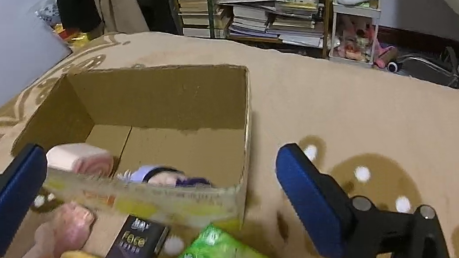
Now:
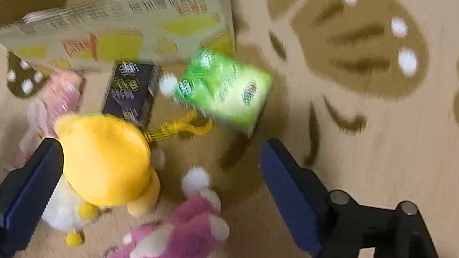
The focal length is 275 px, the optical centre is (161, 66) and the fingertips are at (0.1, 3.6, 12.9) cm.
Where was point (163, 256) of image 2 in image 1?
out of view
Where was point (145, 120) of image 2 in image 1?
out of view
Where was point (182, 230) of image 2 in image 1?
out of view
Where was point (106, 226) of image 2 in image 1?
out of view
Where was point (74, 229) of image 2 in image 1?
out of view
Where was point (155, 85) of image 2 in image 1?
[162, 245]
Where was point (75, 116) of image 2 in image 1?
[81, 255]
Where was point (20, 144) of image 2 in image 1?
out of view
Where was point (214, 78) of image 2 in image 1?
[215, 256]
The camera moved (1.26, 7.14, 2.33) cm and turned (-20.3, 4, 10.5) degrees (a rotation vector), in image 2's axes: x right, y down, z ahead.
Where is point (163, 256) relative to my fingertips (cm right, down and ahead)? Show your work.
Match in image 1: out of view, so can't triangulate
Depth by eye ~ 15.0 cm
Right of the camera ~ 0.1 cm
Down from the camera ~ 12.6 cm
From the fingertips = (right, down, depth) - fingertips = (0.1, 12.6, 15.0) - (0.1, 3.6, 12.9) = (0.0, 9.0, 2.1) cm
Between the fingers? no
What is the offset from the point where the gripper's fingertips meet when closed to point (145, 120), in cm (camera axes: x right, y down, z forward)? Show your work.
Match in image 1: out of view, so can't triangulate
Depth by eye ~ 25.3 cm
Right of the camera = (x - centre x) * depth / focal length = (145 - 161) * 25.3 / 275 = -1.5 cm
Down from the camera = (y - centre y) * depth / focal length = (120 - 66) * 25.3 / 275 = 5.0 cm
From the fingertips = (right, down, depth) - fingertips = (-1.5, 5.0, 25.3) - (0.1, 3.6, 12.9) = (-1.6, 1.4, 12.4) cm
Between the fingers? no
